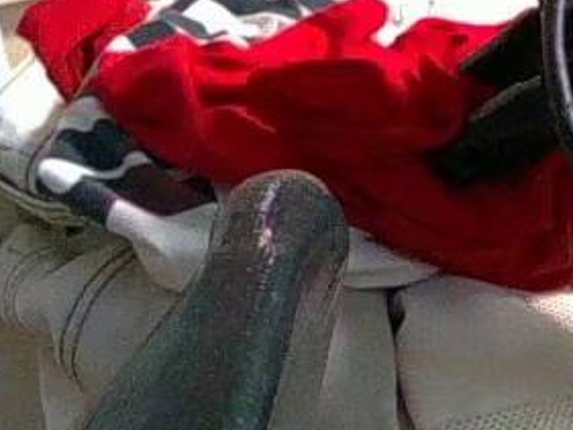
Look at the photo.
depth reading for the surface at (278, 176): 10.1 cm
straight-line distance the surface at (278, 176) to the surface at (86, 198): 22.2 cm
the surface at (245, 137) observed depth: 30.6 cm
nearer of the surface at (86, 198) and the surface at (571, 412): the surface at (571, 412)
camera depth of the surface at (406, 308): 28.2 cm
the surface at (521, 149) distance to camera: 28.8 cm
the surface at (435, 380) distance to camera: 27.0 cm
